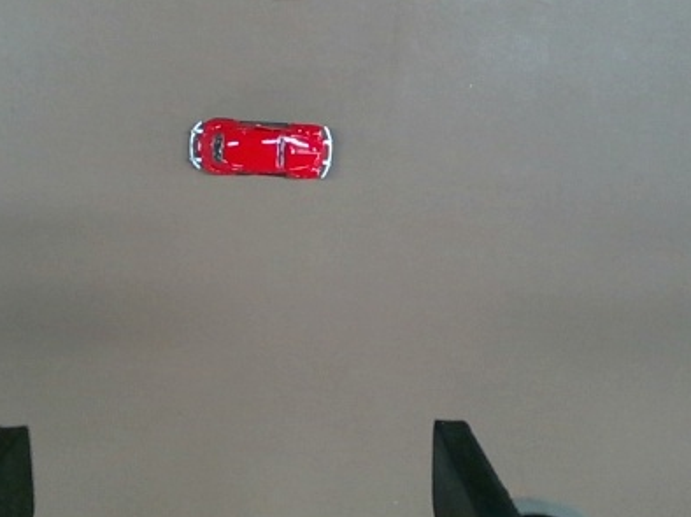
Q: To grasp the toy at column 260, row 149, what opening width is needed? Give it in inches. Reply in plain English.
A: To fit around the toy at column 260, row 149, the fingers should spread 1.7 in.
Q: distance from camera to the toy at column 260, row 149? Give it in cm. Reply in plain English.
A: The toy at column 260, row 149 appears at a camera distance of 55.6 cm.
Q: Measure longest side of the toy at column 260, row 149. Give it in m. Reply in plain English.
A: Measured end to end, the toy at column 260, row 149 is approximately 0.121 m.
